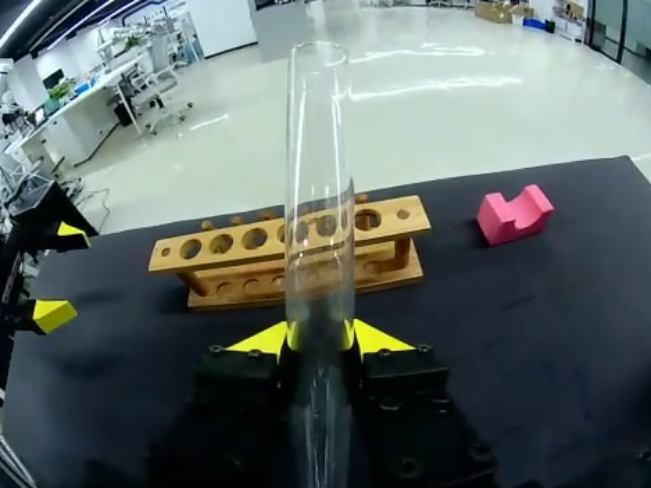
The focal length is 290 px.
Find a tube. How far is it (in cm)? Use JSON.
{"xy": [321, 290], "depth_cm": 9.3}
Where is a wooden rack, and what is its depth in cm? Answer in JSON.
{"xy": [231, 262], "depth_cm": 21.8}
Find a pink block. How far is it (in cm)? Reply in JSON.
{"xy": [505, 221], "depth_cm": 25.3}
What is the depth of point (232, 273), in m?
0.290
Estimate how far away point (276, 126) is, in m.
2.134
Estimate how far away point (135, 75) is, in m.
2.470
